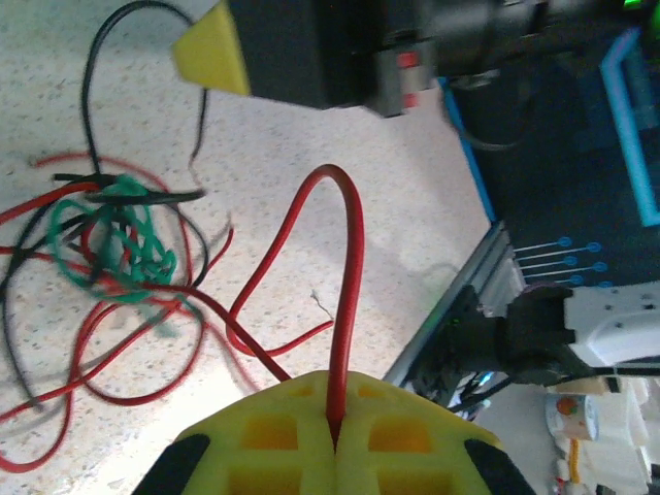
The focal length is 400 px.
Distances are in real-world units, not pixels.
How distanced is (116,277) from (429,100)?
50.8cm

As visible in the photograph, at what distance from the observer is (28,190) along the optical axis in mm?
204

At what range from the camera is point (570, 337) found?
0.366 meters

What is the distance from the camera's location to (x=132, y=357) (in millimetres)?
226

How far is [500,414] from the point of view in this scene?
1.865 ft

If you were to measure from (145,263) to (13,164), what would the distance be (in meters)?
0.080

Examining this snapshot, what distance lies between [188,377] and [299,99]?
7.13 inches

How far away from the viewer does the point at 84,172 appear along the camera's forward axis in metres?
0.225

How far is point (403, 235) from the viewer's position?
0.464 meters

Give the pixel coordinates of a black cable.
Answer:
(87, 93)

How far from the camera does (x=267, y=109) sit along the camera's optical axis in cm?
34.1

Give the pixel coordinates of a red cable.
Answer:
(351,258)

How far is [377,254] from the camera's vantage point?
0.421 meters

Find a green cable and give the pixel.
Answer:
[114,242]

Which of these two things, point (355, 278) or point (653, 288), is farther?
point (653, 288)

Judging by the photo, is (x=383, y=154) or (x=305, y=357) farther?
(x=383, y=154)

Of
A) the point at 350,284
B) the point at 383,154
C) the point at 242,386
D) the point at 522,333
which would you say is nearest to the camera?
the point at 350,284

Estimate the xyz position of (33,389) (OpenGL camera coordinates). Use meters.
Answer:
(-0.143, -0.069, -0.191)

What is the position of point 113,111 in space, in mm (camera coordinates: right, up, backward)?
(-133, 83, -244)

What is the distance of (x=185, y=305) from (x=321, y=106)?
0.518 ft
